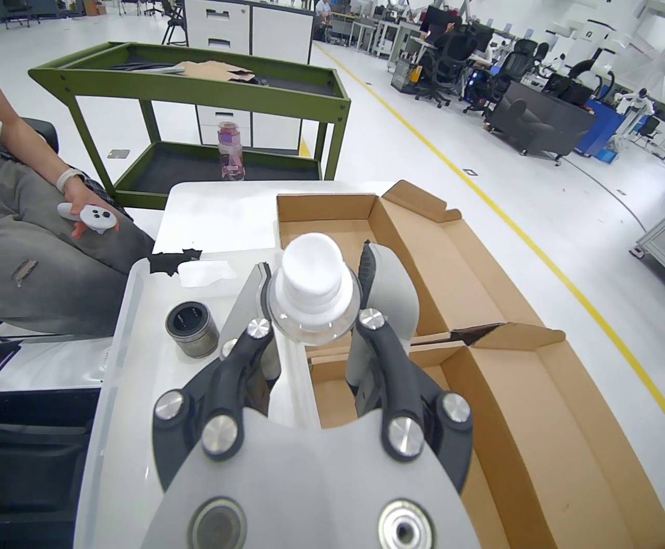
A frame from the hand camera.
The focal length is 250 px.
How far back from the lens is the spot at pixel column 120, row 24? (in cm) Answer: Maybe 393.0 centimetres.
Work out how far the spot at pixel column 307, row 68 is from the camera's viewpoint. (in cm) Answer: Looks like 80.8 centimetres.
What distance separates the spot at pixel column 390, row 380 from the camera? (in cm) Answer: About 7.0 centimetres.
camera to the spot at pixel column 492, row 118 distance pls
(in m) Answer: The spot at pixel column 492, row 118 sits about 3.292 metres away.
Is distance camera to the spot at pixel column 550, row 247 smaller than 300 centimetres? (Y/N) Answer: Y
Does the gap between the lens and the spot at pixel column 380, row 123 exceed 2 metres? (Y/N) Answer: Y
